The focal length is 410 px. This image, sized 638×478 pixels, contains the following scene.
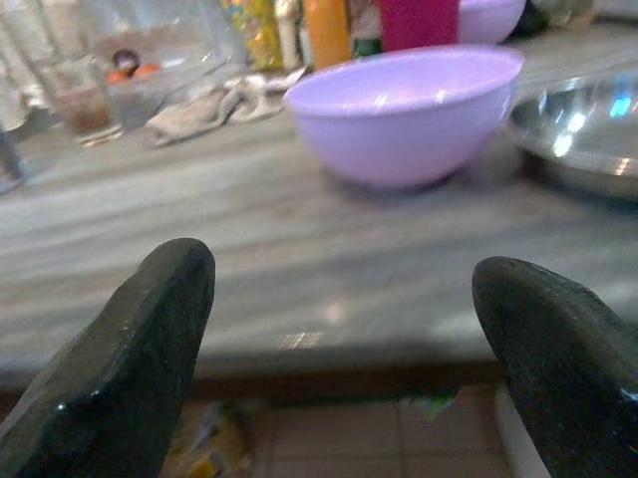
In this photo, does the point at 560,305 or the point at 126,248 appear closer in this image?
the point at 560,305

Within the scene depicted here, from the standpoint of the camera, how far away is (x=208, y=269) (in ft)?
0.323

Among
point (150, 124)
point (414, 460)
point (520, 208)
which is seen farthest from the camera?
point (414, 460)

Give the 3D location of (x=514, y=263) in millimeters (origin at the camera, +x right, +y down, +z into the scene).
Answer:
(42, 5, 89)

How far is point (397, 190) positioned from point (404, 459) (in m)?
0.772

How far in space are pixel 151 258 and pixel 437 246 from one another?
0.153m

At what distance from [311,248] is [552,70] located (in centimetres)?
36.9

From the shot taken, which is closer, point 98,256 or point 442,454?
point 98,256

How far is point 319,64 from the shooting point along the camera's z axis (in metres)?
0.516

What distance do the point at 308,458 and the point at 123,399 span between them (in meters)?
0.925

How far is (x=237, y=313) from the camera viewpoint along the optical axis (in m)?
0.192

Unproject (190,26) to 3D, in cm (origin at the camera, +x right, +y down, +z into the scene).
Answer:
(-21.3, -34.4, 64.9)

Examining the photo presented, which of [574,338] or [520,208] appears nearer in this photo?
[574,338]

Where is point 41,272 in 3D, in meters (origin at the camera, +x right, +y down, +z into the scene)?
(-0.180, 0.021, 0.257)

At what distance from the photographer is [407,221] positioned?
0.229 metres

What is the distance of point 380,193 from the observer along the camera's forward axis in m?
0.259

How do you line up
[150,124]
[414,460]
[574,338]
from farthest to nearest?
1. [414,460]
2. [150,124]
3. [574,338]

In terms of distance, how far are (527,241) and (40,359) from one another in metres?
0.241

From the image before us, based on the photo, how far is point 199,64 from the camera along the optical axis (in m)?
0.653

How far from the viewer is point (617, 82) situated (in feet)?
0.869

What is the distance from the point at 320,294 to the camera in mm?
192

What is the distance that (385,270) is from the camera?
0.649 feet

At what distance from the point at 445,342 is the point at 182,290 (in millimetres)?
116
